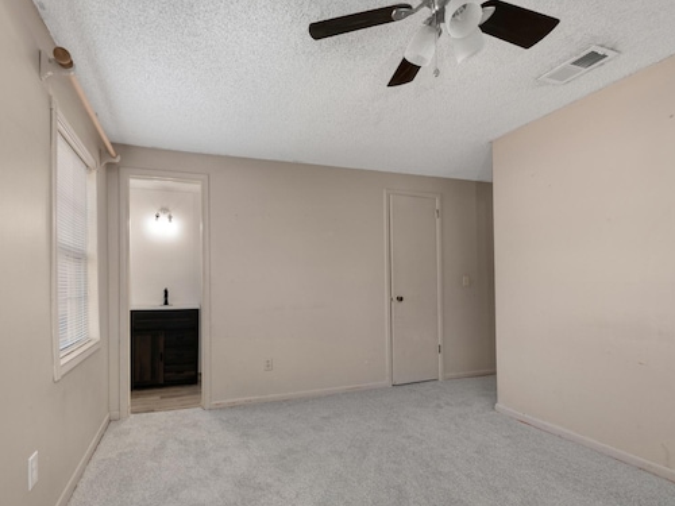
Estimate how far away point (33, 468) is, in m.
1.452
